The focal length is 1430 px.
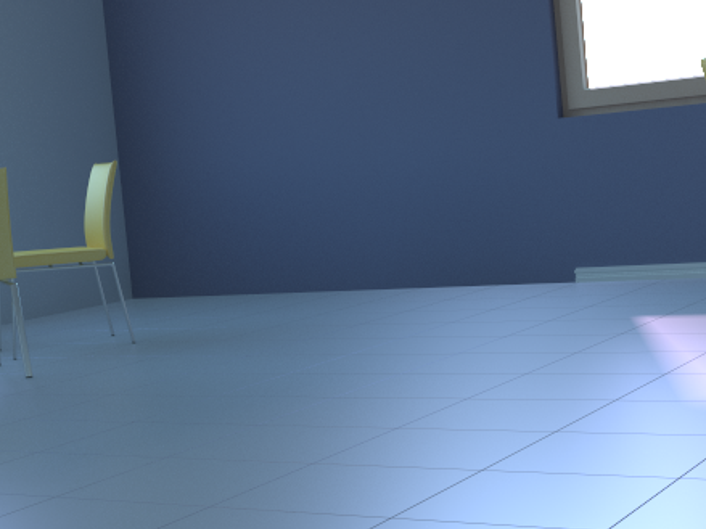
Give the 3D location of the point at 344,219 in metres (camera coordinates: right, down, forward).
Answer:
(-0.04, -0.21, 6.77)

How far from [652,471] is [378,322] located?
2.80 meters

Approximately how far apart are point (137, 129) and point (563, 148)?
2.37 m

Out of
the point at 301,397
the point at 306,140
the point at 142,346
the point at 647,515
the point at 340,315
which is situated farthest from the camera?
the point at 306,140

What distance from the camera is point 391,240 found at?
6.64m

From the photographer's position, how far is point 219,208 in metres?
7.14

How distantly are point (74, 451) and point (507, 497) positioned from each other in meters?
1.23

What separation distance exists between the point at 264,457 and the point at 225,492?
309 millimetres

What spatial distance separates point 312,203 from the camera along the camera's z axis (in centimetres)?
685

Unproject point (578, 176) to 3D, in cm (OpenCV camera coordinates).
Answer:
(97, -38, 613)

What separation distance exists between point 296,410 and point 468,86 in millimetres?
3057

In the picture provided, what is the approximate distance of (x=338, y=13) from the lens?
6.66 metres

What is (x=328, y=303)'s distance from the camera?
248 inches

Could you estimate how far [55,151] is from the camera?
23.1 ft

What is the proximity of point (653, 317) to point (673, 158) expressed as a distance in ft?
4.34

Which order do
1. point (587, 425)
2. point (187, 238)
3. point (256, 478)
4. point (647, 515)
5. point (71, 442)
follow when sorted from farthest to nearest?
point (187, 238) → point (71, 442) → point (587, 425) → point (256, 478) → point (647, 515)

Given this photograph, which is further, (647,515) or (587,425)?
(587,425)

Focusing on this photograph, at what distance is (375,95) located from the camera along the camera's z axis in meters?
6.60

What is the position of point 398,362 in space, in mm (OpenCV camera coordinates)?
(134, 293, 4281)

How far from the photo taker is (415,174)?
654cm

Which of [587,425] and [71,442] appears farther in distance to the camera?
[71,442]

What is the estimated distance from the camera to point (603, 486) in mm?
2536

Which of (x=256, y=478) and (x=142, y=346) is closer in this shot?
(x=256, y=478)
